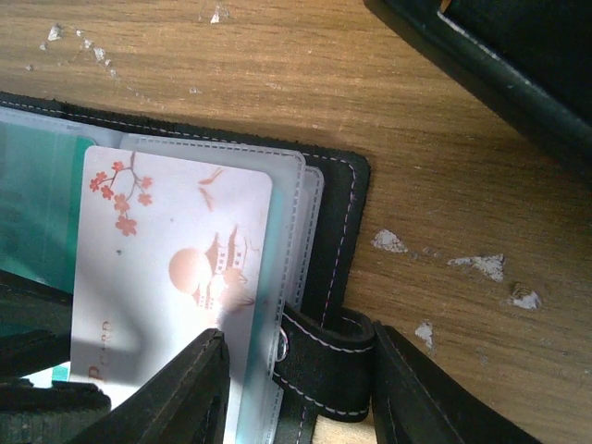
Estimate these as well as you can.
**Cropping slivers off the image's lower edge, which object is lost sooner, the pale pinkish card seen at [171, 231] or the teal card seen at [42, 161]?**
the pale pinkish card

**To shift a zoomed-in viewing window from the pale pinkish card seen at [171, 231] over to the teal card seen at [42, 161], would the window move left or right?**
left

**If a pointer landed on the pale pinkish card seen at [171, 231] when it was meant for the teal card seen at [42, 161], which direction would correct it, right or left?**
left

